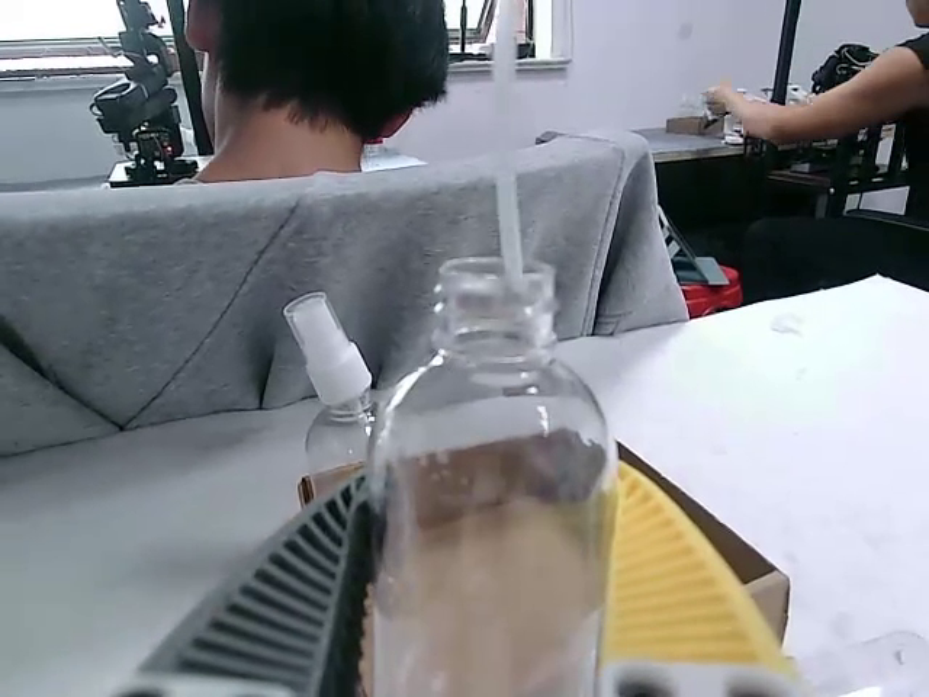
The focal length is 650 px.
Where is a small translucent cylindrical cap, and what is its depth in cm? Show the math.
Position in the image: (337, 369)
Endpoints: (303, 296), (350, 399)
Span in the image = √((350 − 303)² + (399 − 296)²) = 113 px
Actual span ≈ 4.6 cm
Distance = focal length × actual span / span in the image = 650 × 4.6 / 113 = 26.5 cm
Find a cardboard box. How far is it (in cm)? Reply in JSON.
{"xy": [765, 584], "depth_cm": 24.2}
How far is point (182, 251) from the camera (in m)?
0.32
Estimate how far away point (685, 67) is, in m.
2.41
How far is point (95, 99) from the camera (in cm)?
82.1
